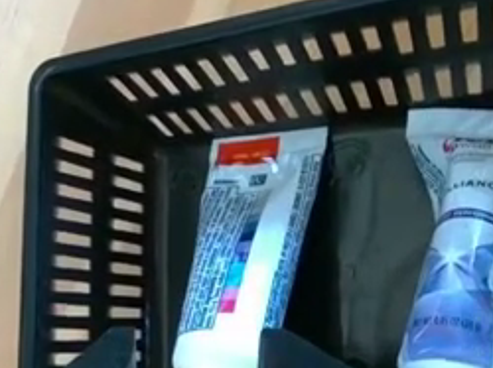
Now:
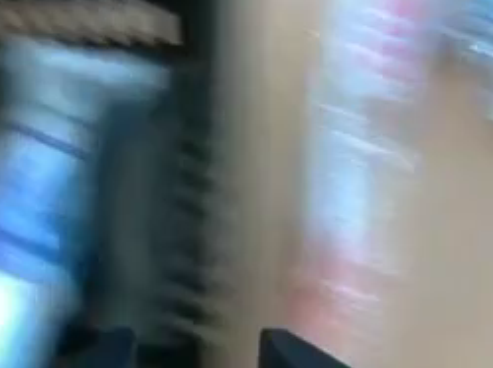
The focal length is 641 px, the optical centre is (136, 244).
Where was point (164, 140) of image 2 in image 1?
out of view
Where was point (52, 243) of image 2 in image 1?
[490, 314]
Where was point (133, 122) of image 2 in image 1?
out of view
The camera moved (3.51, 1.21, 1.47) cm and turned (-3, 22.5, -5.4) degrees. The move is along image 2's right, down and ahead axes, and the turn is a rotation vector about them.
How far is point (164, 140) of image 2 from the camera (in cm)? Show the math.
In image 1: out of view, so can't triangulate
Depth ~ 18.0 cm
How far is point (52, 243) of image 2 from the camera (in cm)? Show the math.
In image 1: (490, 314)
Lens distortion: small
Corrected for the turn = (490, 314) rotated by (3, -22.5, 5.4) degrees = (202, 292)
Shift in x = 202 - 52 = 150 px
Pixels from centre = 202 - 136 = 66 px
Depth = (focal length * move right - pixels from centre * move ahead) / shift = (641 * 3.51 - 66 * 1.47) / 150 = (2249.91 - 97.02) / 150 = 2152.89 / 150 = 14.4 cm
